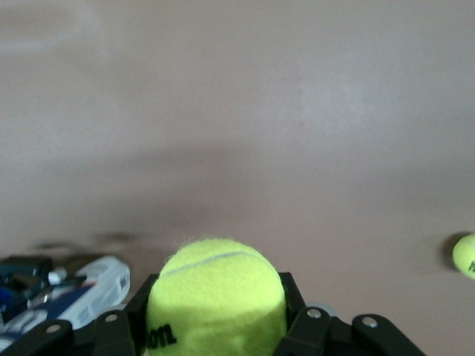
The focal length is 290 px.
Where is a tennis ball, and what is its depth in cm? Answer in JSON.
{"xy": [217, 298], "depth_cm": 11.3}
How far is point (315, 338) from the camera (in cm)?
9.4
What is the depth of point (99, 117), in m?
0.444
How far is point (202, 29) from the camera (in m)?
0.418
